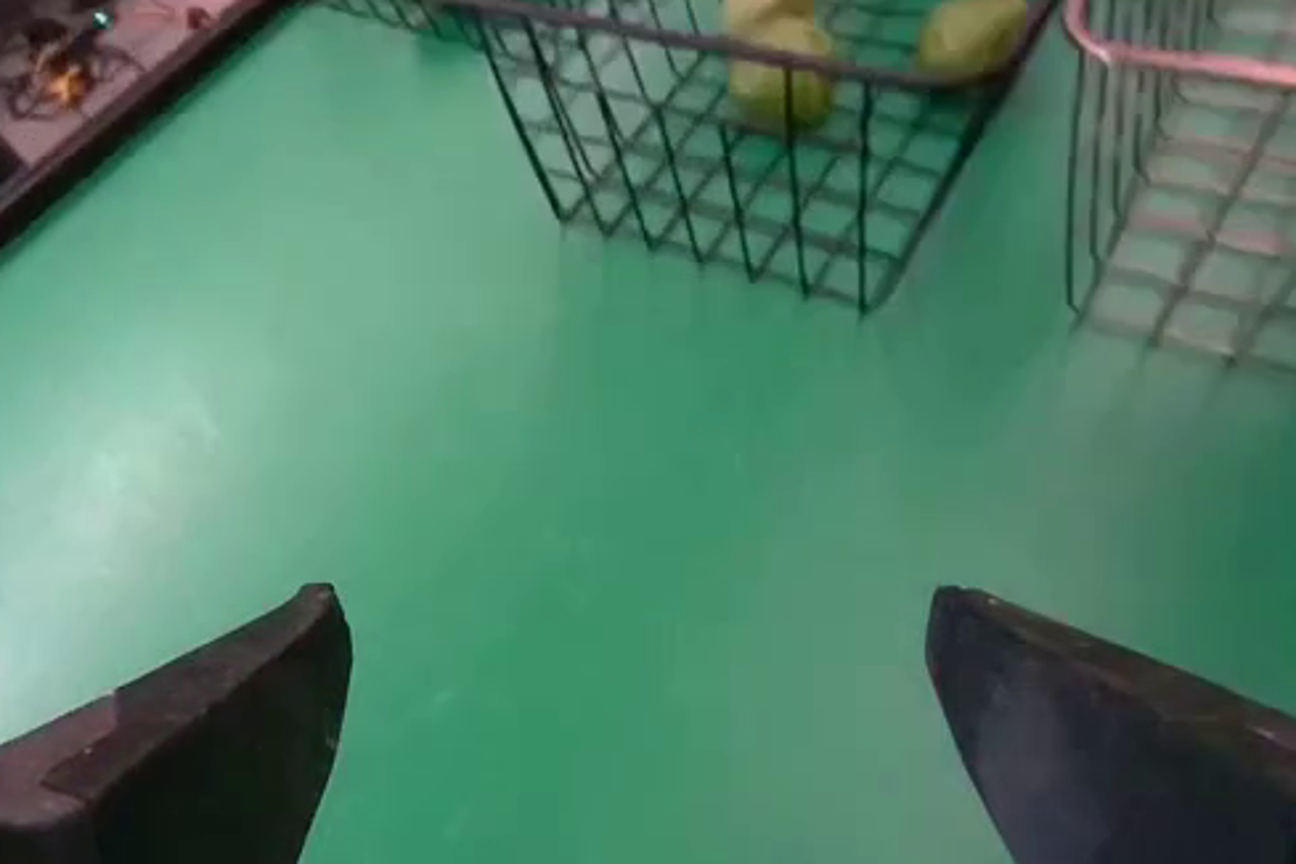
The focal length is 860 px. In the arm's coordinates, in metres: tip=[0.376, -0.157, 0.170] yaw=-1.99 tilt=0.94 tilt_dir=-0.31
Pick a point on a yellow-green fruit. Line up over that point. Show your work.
Yellow-green fruit: pixel (973, 27)
Where the gripper would land: (687, 860)
Error right in the image ≈ 0.160 m
Error up in the image ≈ 0.348 m
Image right, in the arm's axes = (cos(yaw), sin(yaw)) = (cos(-1.99), sin(-1.99)) = (-0.407, -0.913)
Image up, in the arm's axes = (-sin(yaw), cos(yaw)) = (0.913, -0.407)
Move = error right × image right + error up × image up = 0.160 × (-0.407, -0.913) + 0.348 × (0.913, -0.407) = (0.253, -0.288) m
New position = tip + move = (0.376, -0.157) + (0.253, -0.288) = (0.629, -0.445) m
Distance to move = √(0.253² + (-0.288)²) = 0.383 m
Lined up already (within 0.02 m)? 0.383 ≥ 0.02, so no
